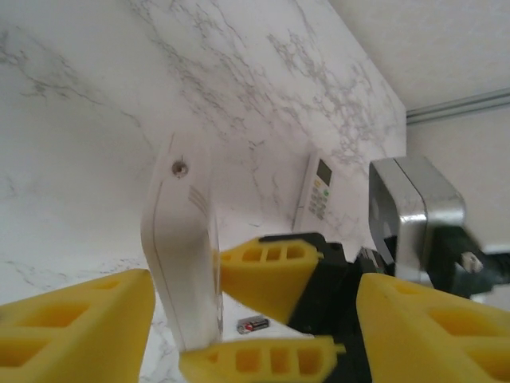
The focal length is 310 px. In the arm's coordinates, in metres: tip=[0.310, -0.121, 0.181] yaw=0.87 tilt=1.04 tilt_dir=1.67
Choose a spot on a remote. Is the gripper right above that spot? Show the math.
Remote: at (182, 246)
Going straight down, the gripper lands at: (62, 258)
Error right in the picture ≈ -0.020 m (measured in the arm's xy plane; from this camera angle, the point appears right of the landing spot)
Error up in the picture ≈ 0.012 m
Picture right, in the arm's axes = (cos(yaw), sin(yaw)) = (cos(0.87), sin(0.87)) = (0.645, 0.764)
Picture up, in the arm's axes = (-sin(yaw), cos(yaw)) = (-0.764, 0.645)
Move = error right · picture right + error up · picture up = -0.020 · (0.645, 0.764) + 0.012 · (-0.764, 0.645) = (-0.022, -0.008) m
New position = tip + move = (0.310, -0.121) + (-0.022, -0.008) = (0.288, -0.129) m
Length of the move = √((-0.022)² + (-0.008)²) = 0.023 m
Lined up (within 0.02 m)? 0.023 ≥ 0.02, so no
